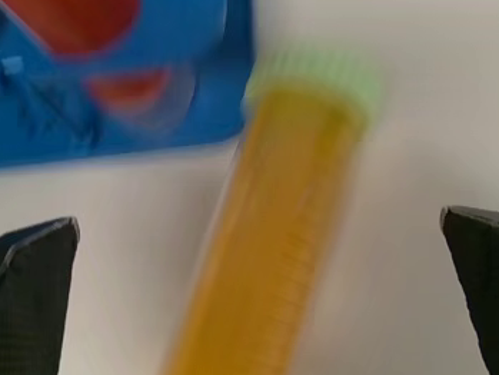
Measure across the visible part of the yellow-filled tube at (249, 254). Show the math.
Actual size ~ 2.8 cm
Endpoints: (210, 242), (317, 277)
Size in pixels = sqrt((317 - 210)**2 + (277 - 242)**2) = 113 px
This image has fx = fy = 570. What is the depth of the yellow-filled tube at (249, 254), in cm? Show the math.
Distance from the camera = focal length * actual size / size in pixels = 570 * 2.8 / 113 = 14.1 cm
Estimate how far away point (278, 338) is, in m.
0.130
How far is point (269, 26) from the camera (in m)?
0.185
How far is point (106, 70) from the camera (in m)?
0.137
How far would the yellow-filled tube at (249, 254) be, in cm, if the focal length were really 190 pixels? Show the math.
Distance from the camera = focal length * actual size / size in pixels = 190 * 2.8 / 113 = 4.7 cm
